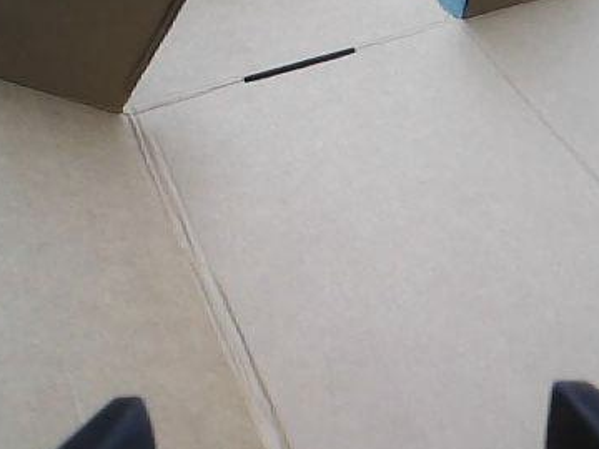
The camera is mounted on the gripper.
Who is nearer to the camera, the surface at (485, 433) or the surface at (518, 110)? the surface at (485, 433)
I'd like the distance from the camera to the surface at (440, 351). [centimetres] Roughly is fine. about 29 cm
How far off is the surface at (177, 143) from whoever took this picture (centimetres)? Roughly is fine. about 36 cm
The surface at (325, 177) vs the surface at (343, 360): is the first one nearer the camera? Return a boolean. false
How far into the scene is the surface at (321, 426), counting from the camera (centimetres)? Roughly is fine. about 27 cm
